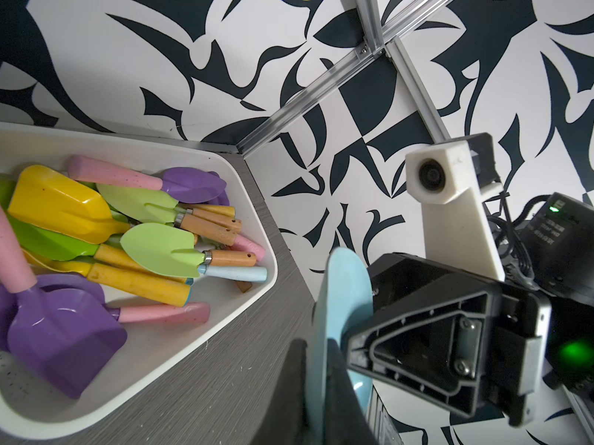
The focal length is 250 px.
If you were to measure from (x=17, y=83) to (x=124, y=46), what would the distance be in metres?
0.115

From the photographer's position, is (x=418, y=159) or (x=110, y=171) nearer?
(x=418, y=159)

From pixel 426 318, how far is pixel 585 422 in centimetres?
80.2

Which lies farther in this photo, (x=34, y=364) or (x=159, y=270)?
(x=159, y=270)

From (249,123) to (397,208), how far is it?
17.01 inches

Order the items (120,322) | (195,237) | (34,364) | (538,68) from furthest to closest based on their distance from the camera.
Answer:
(538,68)
(195,237)
(120,322)
(34,364)

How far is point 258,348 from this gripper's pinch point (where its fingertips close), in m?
0.405

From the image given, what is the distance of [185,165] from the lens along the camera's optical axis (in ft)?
1.375

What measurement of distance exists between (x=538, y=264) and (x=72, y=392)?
1.253ft

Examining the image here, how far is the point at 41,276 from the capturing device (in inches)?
9.30

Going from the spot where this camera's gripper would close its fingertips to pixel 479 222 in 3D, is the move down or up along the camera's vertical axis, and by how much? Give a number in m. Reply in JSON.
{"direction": "up", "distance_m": 0.048}

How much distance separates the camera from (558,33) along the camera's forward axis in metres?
0.445

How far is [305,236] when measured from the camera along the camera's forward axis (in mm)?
732

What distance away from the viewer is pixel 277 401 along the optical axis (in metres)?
0.067

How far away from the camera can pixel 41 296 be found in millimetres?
231

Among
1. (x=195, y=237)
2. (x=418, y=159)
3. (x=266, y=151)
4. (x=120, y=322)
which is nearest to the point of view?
(x=418, y=159)

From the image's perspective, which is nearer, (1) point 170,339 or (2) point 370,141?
(1) point 170,339

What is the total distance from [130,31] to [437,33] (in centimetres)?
58.3

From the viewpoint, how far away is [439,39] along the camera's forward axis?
522 mm

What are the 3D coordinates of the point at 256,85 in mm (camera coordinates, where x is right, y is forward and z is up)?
(-83, 516, 269)

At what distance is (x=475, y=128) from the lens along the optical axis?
52.8cm

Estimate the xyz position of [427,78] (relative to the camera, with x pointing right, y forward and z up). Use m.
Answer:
(0.300, 0.543, 0.310)

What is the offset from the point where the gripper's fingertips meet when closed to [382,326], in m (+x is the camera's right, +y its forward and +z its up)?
(0.035, 0.019, 0.002)

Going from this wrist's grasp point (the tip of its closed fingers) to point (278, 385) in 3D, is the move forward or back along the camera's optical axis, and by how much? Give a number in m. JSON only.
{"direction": "back", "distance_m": 0.024}

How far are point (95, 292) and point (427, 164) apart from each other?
0.331 meters

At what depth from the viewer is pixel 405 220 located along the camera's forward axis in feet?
2.021

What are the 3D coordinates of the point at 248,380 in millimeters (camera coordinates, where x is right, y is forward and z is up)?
(-77, 413, -237)
